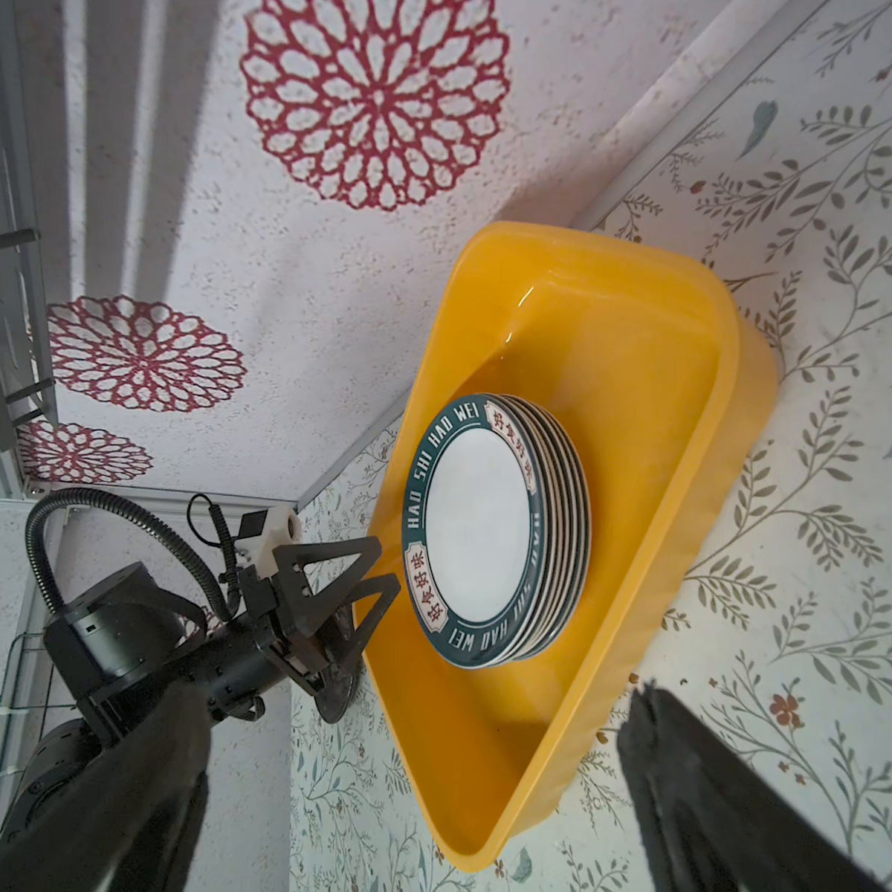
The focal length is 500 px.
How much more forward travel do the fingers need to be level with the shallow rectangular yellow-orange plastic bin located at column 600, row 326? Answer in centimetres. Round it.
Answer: About 27 cm
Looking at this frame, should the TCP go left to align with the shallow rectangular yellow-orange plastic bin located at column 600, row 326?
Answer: Nope
